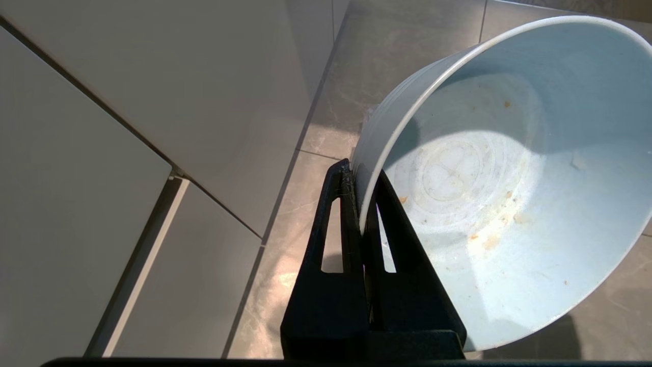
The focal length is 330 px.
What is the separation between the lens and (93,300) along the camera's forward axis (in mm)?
247

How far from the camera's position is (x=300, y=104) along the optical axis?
0.640 m

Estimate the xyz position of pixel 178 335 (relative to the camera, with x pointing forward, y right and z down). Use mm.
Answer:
(384, -174, 173)

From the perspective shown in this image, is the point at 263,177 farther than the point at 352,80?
No

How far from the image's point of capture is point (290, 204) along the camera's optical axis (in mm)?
758

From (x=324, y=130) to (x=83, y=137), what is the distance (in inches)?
24.88

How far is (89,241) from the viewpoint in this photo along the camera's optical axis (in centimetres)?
23.1

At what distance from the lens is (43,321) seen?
0.696 ft

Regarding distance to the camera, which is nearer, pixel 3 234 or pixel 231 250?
pixel 3 234

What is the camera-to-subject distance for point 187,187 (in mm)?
329

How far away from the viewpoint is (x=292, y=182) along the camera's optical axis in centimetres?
77.9

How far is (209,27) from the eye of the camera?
11.85 inches

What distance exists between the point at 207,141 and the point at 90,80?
149 millimetres

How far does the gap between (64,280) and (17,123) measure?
0.357 feet

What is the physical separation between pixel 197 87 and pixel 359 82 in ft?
1.983

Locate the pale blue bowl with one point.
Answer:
(509, 193)

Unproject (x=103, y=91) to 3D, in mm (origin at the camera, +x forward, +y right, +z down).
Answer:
(211, -144, -62)

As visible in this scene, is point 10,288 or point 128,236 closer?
point 10,288
